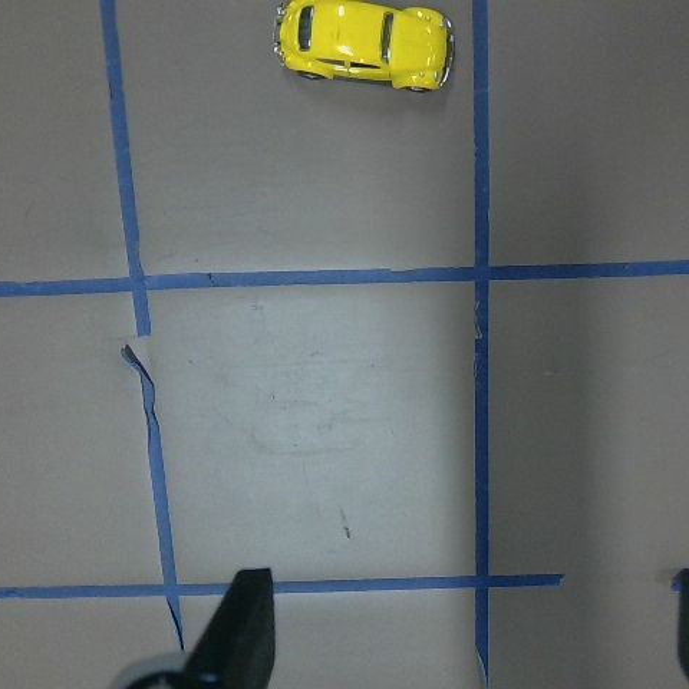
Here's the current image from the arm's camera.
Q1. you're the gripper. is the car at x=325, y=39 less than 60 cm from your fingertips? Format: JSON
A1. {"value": true}

